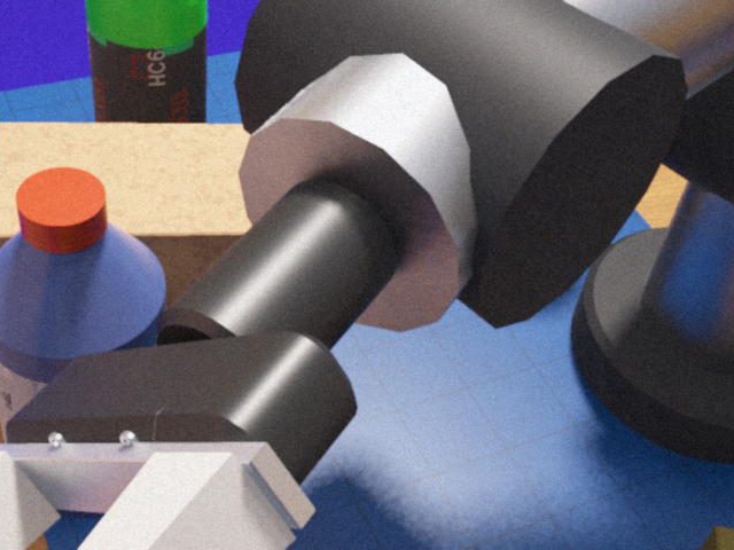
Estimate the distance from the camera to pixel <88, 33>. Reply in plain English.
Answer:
In camera coordinates, pixel <88, 33> has a depth of 21.1 inches.
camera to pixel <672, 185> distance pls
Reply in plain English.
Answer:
The camera is separated from pixel <672, 185> by 26.2 inches.
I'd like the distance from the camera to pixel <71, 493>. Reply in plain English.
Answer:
By my estimate, pixel <71, 493> is 11.0 inches from the camera.
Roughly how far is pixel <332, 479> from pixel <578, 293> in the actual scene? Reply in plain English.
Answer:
The estimated distance from pixel <578, 293> to pixel <332, 479> is 7.1 inches.
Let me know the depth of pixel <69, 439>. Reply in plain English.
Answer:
Relative to the camera, pixel <69, 439> sits at a depth of 10.9 inches.
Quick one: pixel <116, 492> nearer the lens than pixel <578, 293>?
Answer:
Yes
